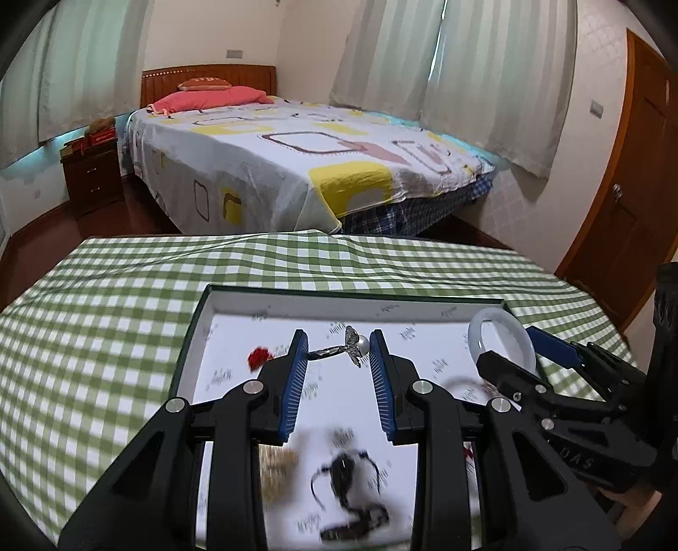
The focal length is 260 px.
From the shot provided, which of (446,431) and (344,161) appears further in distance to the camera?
(344,161)

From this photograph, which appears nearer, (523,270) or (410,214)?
(523,270)

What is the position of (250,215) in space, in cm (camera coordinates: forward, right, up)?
(49.7, -17.9, 11.6)

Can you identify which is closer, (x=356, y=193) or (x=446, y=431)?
(x=446, y=431)

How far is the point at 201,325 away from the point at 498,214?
1721 mm

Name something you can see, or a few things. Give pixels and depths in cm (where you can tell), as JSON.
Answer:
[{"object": "bangle", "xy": [499, 339]}, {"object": "green jewelry box", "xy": [339, 298], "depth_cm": 24.2}, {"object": "silver pearl brooch", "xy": [347, 348]}, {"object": "door", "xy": [627, 203]}, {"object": "bed", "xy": [304, 164], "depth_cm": 42.1}, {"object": "nightstand", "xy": [91, 174]}]

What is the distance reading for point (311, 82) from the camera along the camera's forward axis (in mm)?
1865

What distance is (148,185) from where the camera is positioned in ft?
3.469

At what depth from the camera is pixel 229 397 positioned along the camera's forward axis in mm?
72

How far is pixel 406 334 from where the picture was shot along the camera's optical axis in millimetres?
255

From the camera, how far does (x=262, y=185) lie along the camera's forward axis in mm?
441

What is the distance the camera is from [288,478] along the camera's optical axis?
0.444 feet

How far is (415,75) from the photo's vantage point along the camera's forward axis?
4.130ft

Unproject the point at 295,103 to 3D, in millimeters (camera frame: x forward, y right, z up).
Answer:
(1842, -370, 1432)

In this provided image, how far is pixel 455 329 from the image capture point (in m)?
0.268

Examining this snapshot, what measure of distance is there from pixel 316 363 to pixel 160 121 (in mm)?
1377

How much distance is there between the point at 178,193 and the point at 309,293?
78.5cm

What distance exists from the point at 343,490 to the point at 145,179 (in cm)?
155.6
